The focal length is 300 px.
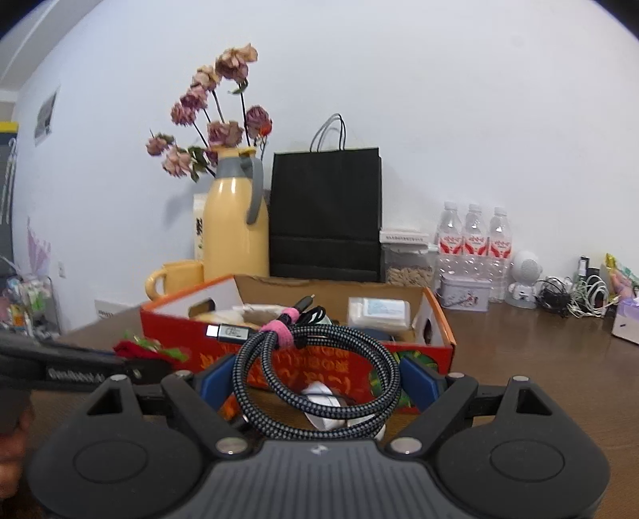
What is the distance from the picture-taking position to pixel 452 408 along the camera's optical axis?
0.231ft

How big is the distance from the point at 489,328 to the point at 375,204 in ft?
1.09

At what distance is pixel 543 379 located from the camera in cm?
27.9

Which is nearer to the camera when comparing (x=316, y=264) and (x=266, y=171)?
(x=316, y=264)

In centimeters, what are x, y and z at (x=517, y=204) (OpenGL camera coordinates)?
(49.3, 21.0, -60.2)

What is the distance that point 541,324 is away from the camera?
0.47m

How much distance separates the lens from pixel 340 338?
15.6 cm

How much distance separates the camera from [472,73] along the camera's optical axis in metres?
0.55

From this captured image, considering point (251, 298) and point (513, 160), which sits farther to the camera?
point (513, 160)

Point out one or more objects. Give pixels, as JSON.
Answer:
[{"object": "coiled braided cable", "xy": [320, 371]}]

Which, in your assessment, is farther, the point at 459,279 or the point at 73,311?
the point at 73,311

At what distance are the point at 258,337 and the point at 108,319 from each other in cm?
47.8

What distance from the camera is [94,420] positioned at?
0.170 feet

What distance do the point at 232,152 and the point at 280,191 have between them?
0.16 metres

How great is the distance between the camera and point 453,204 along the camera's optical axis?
625 mm

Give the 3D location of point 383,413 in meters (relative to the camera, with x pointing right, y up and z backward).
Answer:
(0.025, -0.050, -0.110)

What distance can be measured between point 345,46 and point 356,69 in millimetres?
90

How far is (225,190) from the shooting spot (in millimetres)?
537
